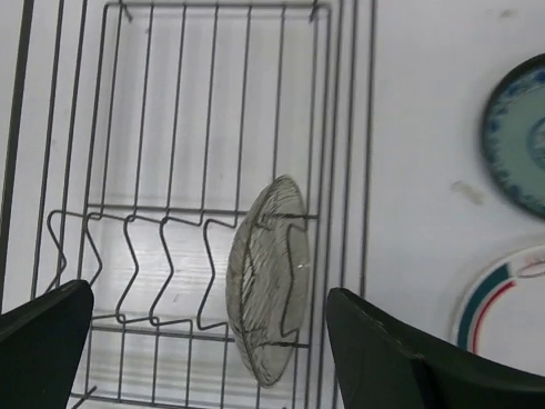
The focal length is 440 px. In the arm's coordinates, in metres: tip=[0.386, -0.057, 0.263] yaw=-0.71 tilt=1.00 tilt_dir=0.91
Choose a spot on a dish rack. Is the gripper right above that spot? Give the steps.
Dish rack: pixel (181, 92)
Spot straight below the gripper: (229, 293)
Gap right in the image ≈ -0.054 m
Gap up in the image ≈ 0.189 m
Image right, in the arm's axes = (cos(yaw), sin(yaw)) = (cos(-0.71), sin(-0.71)) = (0.758, -0.652)
Image up, in the arm's axes = (-sin(yaw), cos(yaw)) = (0.652, 0.758)
Move = gap right · image right + gap up · image up = -0.054 · (0.758, -0.652) + 0.189 · (0.652, 0.758) = (0.082, 0.178) m
Target = tip + move = (0.386, -0.057) + (0.082, 0.178) = (0.468, 0.121) m
Length of the move = √(0.082² + 0.178²) = 0.196 m
Lined up (within 0.02 m)? 0.196 ≥ 0.02, so no
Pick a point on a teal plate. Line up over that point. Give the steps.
Teal plate: pixel (531, 117)
Spot straight below the gripper: (229, 293)
Gap right in the image ≈ 0.256 m
Gap up in the image ≈ 0.157 m
Image right, in the arm's axes = (cos(yaw), sin(yaw)) = (cos(-0.71), sin(-0.71)) = (0.758, -0.652)
Image up, in the arm's axes = (-sin(yaw), cos(yaw)) = (0.652, 0.758)
Move = gap right · image right + gap up · image up = 0.256 · (0.758, -0.652) + 0.157 · (0.652, 0.758) = (0.296, -0.048) m
Target = tip + move = (0.386, -0.057) + (0.296, -0.048) = (0.682, -0.105) m
Length of the move = √(0.296² + (-0.048)²) = 0.300 m
Lined up to begin with (within 0.02 m)? 0.300 ≥ 0.02, so no
